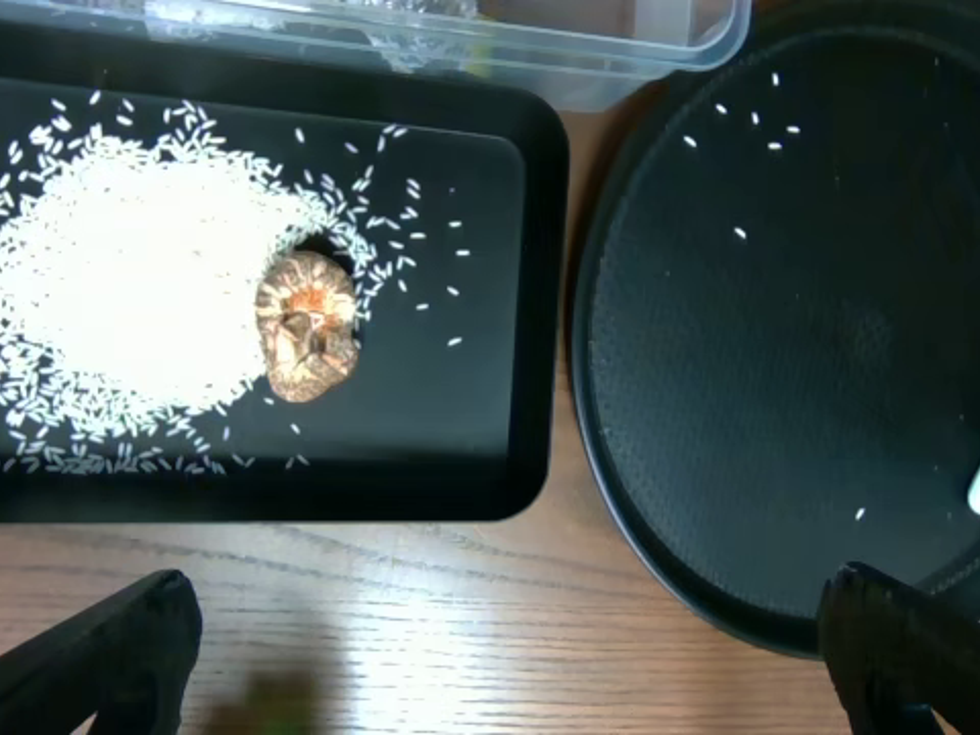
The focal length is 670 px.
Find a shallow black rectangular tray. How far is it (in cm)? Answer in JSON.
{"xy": [427, 435], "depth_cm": 32.3}
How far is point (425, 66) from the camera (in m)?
0.266
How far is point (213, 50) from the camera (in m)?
0.260
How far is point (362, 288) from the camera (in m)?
0.308
